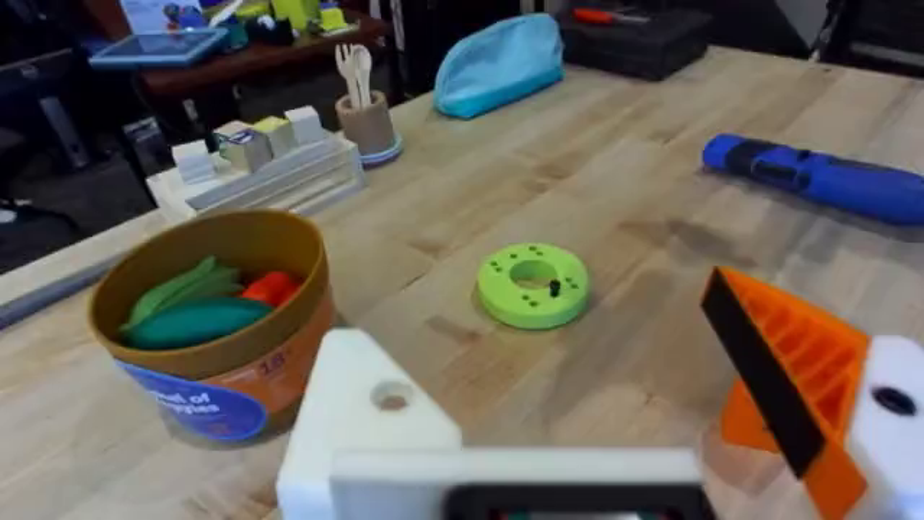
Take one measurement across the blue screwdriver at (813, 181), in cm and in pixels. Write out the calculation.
True size ≈ 4.6 cm
Opposite edges: (810, 201), (820, 151)
Size in the image = √((820 − 810)² + (201 − 151)²) = 51 px
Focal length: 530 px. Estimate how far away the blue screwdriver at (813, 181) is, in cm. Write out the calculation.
Distance = focal length × true size / size in the image = 530 × 4.6 / 51 = 47.8 cm
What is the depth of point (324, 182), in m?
0.563
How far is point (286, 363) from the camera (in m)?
0.309
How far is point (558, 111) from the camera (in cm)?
71.4
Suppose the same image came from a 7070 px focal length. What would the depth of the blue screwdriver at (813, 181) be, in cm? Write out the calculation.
Distance = focal length × true size / size in the image = 7070 × 4.6 / 51 = 637.7 cm
